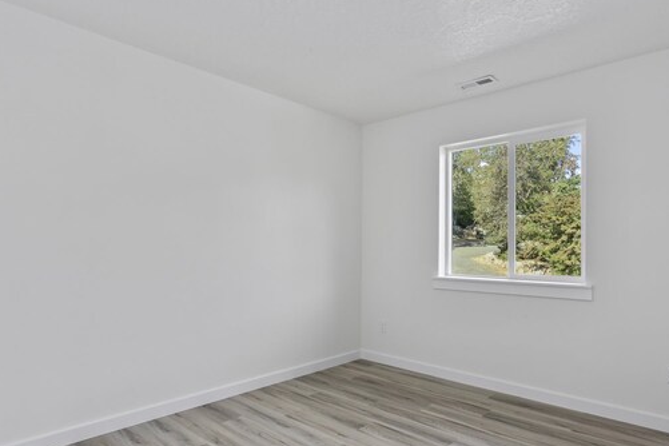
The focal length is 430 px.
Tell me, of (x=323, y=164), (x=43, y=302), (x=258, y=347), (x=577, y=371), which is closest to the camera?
(x=43, y=302)

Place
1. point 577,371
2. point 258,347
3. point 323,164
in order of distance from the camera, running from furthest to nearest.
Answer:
point 323,164 > point 258,347 > point 577,371

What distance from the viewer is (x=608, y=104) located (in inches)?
115

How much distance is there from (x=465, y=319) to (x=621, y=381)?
1.20 m

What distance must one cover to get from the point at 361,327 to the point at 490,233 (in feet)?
5.50

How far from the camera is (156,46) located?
288cm

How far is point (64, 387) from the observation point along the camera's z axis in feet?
8.26

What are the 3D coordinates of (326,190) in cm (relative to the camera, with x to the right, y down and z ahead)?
(-7, -31, 415)

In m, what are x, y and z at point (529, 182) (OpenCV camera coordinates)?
(1.56, -0.32, 3.38)

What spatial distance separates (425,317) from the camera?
3.88m

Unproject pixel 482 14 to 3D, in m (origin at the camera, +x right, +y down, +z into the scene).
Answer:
(0.81, -1.14, 2.38)

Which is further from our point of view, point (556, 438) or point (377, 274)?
point (377, 274)

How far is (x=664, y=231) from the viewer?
2642 millimetres

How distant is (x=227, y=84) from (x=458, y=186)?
2.13 m

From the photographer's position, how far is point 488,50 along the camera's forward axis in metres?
2.79

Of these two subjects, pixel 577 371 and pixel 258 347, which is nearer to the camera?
pixel 577 371

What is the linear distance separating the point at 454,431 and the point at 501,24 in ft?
8.05

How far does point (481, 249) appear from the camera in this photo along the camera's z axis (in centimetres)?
367

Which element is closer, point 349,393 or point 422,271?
point 349,393

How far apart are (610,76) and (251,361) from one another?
3364mm

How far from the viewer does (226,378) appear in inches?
129

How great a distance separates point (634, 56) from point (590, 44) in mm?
407

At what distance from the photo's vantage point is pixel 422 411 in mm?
2939
